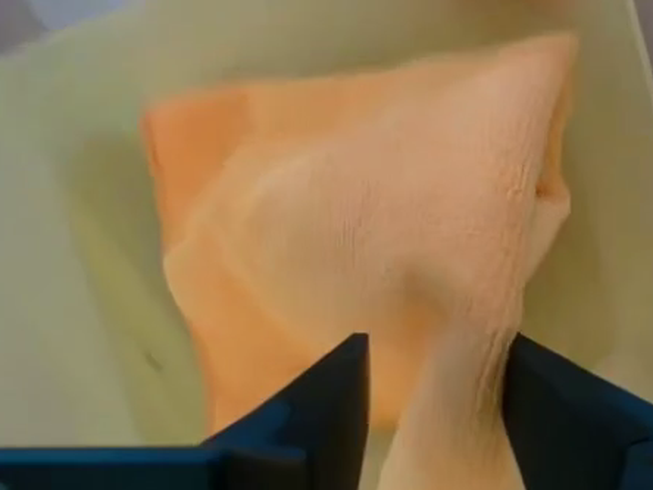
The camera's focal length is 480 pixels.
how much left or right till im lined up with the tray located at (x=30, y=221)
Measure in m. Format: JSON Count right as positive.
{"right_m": -0.19}
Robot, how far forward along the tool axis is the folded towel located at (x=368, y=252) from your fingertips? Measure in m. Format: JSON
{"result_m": 0.04}
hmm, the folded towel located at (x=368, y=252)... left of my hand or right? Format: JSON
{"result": "left"}
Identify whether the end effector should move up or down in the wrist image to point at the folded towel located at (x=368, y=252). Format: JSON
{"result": "up"}
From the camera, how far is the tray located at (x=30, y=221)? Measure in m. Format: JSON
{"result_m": 0.23}
